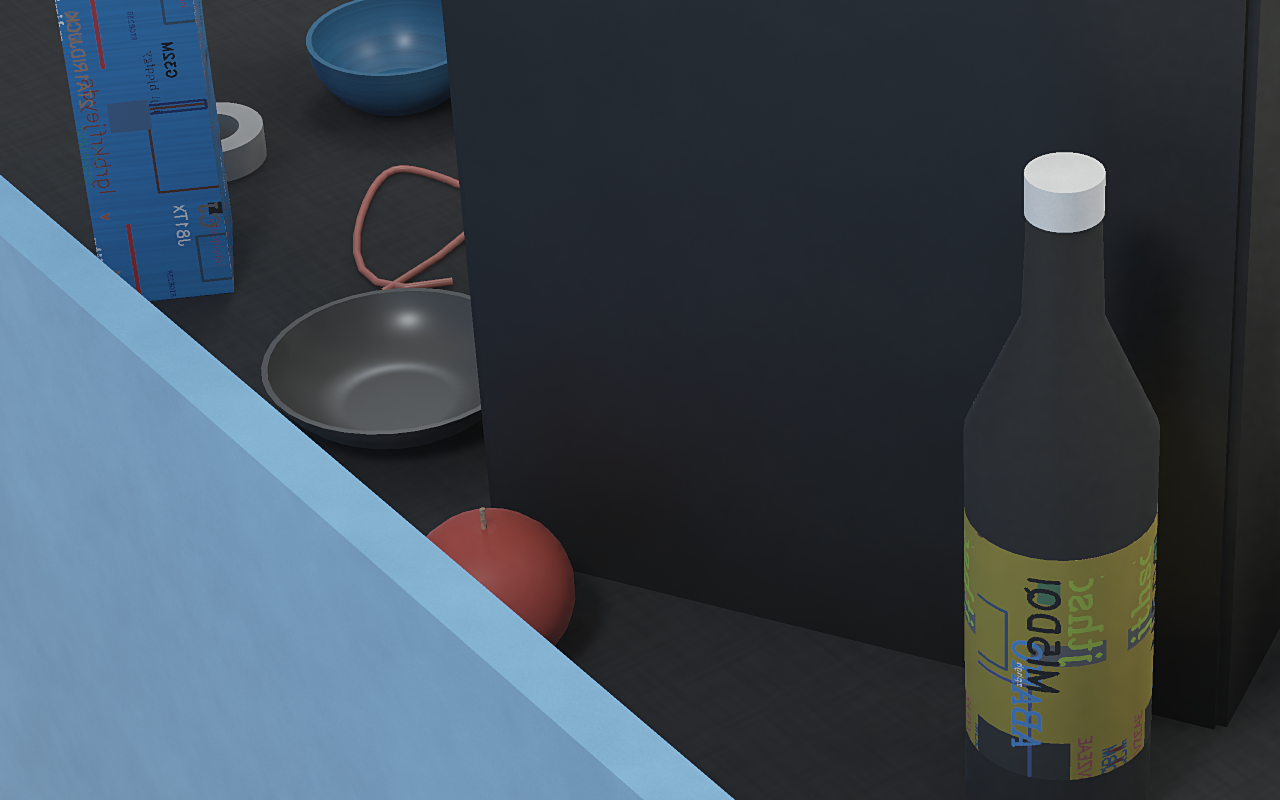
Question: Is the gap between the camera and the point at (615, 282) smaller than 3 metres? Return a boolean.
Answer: true

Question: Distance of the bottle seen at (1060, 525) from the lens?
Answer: approximately 1.35 metres

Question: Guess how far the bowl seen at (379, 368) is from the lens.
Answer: approximately 1.77 metres

